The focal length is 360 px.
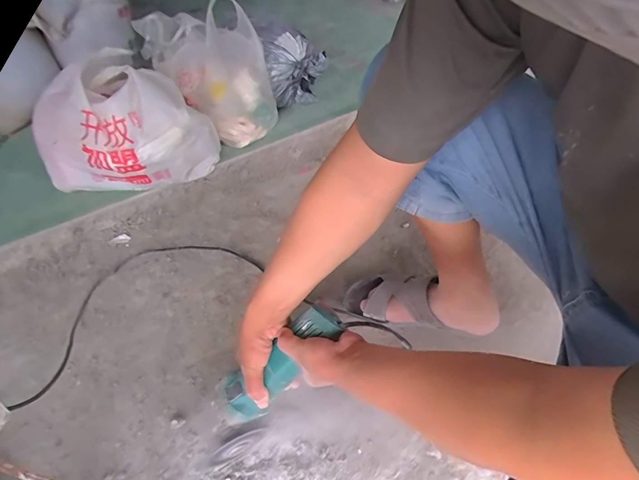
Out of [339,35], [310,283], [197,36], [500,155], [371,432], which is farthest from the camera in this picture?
[339,35]

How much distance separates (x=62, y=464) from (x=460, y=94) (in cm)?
72.9

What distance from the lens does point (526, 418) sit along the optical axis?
21.1 centimetres

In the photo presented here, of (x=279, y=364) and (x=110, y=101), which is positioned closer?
(x=279, y=364)

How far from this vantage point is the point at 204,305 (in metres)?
0.726

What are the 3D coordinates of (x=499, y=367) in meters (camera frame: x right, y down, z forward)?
(0.134, 0.095, 0.266)

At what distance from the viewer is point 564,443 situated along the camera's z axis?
0.185m

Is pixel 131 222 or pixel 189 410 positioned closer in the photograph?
pixel 189 410

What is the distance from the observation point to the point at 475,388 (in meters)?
0.257

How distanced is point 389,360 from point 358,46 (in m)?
1.398

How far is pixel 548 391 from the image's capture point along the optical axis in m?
0.217

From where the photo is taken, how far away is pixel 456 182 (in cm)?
40.7

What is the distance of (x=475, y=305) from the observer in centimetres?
56.2

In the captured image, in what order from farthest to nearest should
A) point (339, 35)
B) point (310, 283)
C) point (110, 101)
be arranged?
point (339, 35) → point (110, 101) → point (310, 283)

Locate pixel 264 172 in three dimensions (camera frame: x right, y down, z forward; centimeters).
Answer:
(-15.0, -18.2, 97.7)

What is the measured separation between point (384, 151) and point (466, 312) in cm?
38.1

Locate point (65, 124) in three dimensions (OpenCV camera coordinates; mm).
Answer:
(-568, -257, 802)

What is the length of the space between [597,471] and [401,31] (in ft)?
0.940

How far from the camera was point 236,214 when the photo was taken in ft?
2.965

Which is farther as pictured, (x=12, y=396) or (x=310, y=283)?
(x=12, y=396)

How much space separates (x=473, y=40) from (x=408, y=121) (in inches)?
2.61

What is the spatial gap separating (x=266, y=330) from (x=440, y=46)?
14.66 inches

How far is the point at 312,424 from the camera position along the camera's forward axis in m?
0.558
